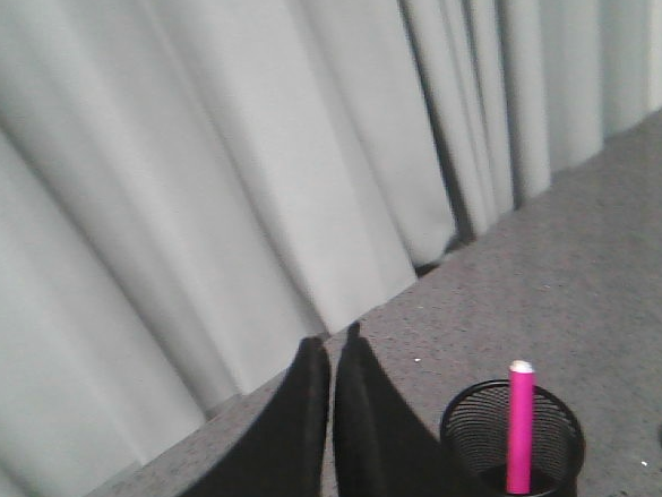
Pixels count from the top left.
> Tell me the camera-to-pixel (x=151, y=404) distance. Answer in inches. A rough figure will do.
20
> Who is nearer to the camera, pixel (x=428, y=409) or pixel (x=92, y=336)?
pixel (x=92, y=336)
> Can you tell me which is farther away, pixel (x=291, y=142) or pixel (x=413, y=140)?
pixel (x=413, y=140)
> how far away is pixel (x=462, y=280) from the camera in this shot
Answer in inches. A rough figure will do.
25
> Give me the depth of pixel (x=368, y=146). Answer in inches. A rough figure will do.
24
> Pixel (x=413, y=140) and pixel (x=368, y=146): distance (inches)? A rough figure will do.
2
